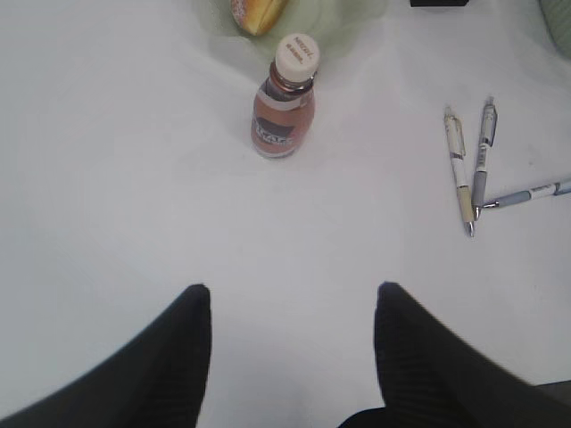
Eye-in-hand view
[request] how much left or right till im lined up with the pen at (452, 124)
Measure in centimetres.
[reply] Right 18.5 centimetres
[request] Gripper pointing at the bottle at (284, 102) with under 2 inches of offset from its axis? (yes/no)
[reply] Yes
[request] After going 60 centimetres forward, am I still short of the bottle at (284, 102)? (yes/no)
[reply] No
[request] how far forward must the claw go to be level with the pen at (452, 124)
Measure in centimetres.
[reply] About 40.0 centimetres
